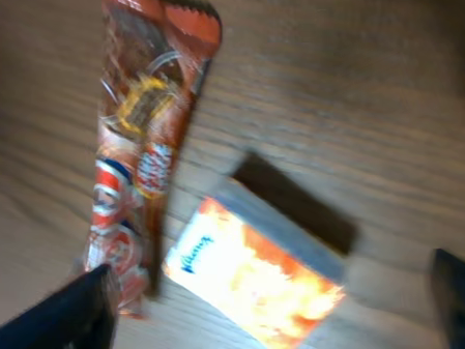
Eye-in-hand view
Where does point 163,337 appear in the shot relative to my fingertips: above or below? below
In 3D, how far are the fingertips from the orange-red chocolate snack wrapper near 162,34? ~4.5 inches
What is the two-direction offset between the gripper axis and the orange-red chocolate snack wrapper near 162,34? 1.8 inches left; 2.4 inches up
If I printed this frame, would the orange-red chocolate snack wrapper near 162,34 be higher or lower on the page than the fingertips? higher
